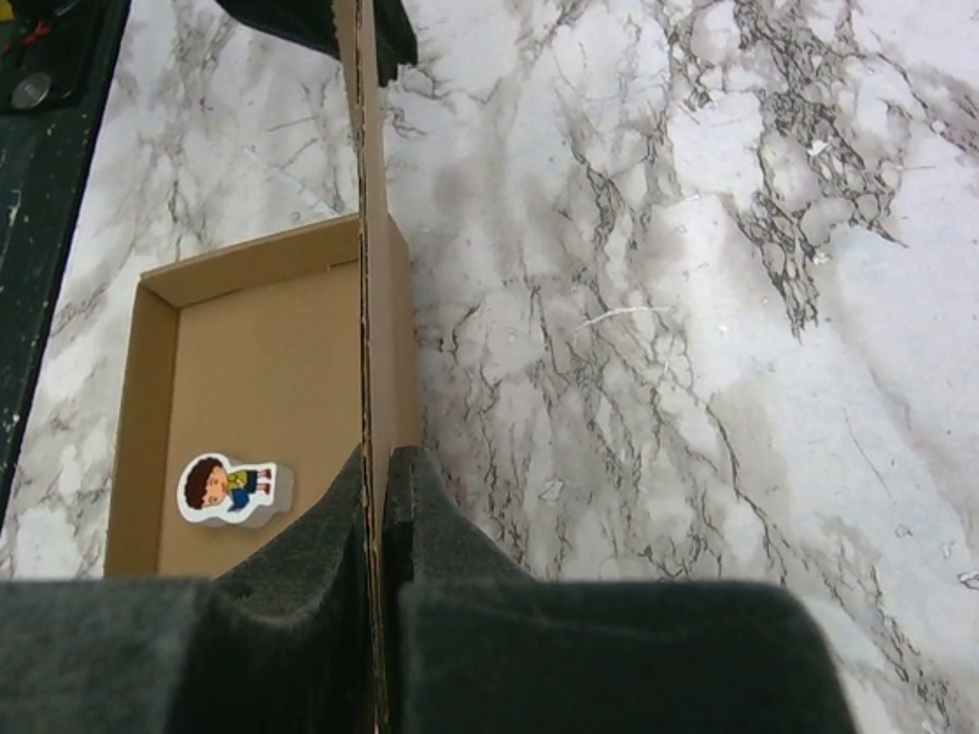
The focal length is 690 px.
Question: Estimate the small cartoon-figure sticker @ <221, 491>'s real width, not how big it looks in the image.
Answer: 2.6 cm

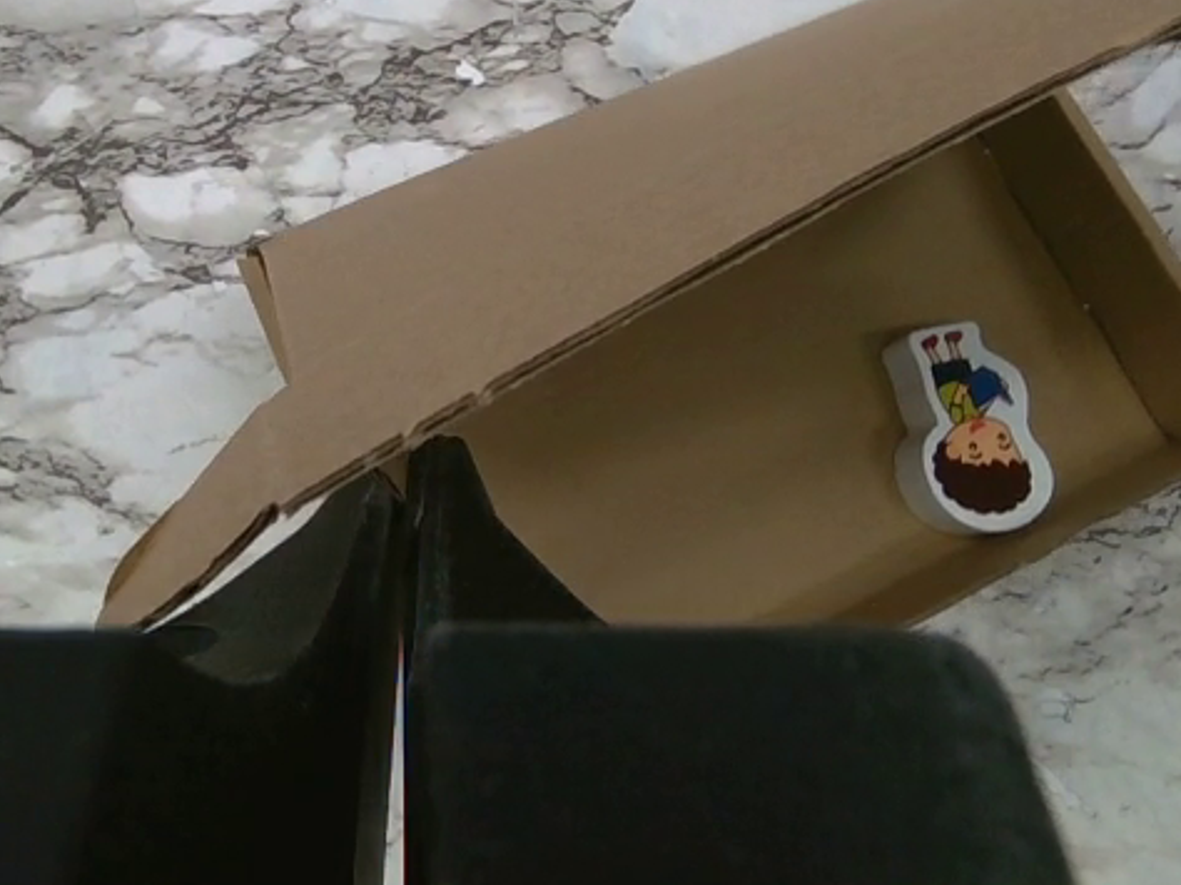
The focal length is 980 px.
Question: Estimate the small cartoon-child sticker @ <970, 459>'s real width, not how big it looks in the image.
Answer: 3.2 cm

